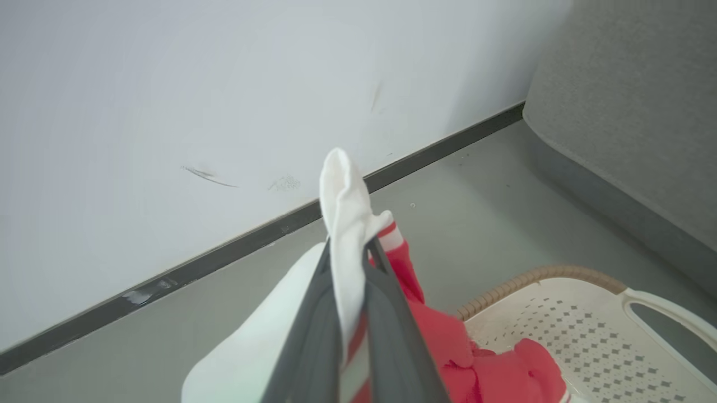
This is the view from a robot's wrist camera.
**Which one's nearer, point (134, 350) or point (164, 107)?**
That's point (164, 107).

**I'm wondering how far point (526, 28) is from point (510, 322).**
My estimate is 0.440m.

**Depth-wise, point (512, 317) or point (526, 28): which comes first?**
point (512, 317)

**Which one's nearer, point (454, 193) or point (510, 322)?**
Point (510, 322) is closer.

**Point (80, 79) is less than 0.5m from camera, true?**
Yes.

